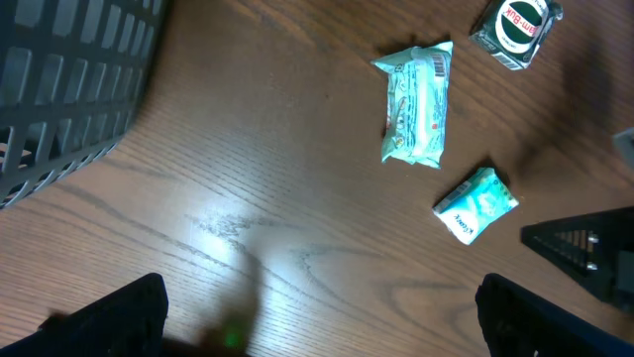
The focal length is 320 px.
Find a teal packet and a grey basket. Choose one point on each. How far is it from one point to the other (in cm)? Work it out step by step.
Teal packet: at (417, 67), depth ~ 29.9 cm
Grey basket: at (77, 44), depth ~ 16.9 cm
Gap in the image plane ~ 22.2 cm
Depth gap = 29.9 - 16.9 = 13.0 cm
Total distance = sqrt(gap in the image plane**2 + depth gap**2) = sqrt(22.2**2 + 13.0**2) = 25.7 cm
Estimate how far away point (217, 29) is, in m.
0.31
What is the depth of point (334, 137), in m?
0.34
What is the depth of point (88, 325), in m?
0.07
